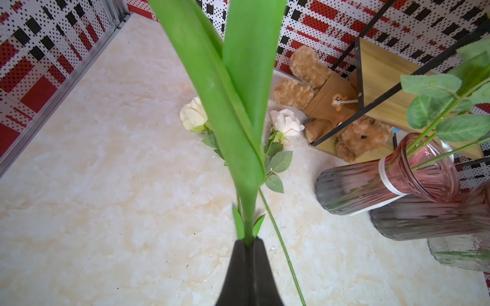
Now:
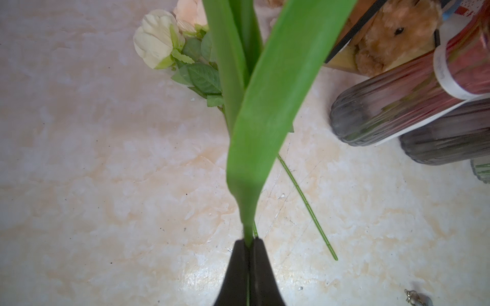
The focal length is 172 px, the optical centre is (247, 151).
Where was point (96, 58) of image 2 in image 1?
[149, 116]
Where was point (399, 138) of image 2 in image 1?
[368, 213]
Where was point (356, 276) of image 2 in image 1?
out of view
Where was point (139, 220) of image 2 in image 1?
[151, 251]
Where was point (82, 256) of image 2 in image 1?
[94, 277]
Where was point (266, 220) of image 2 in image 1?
hidden
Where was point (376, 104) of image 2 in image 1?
[350, 185]
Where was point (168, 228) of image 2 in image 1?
[173, 263]
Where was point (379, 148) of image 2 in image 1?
[353, 218]
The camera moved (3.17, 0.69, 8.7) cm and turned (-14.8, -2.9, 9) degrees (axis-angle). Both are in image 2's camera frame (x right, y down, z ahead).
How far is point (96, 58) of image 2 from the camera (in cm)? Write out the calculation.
In image 1: (149, 116)
Lens distortion: small, but non-square pixels can throw off triangulation
Estimated depth ≈ 28.6 cm
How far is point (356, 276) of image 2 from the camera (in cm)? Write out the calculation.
In image 1: out of view, so can't triangulate
Estimated depth ≈ 30.3 cm
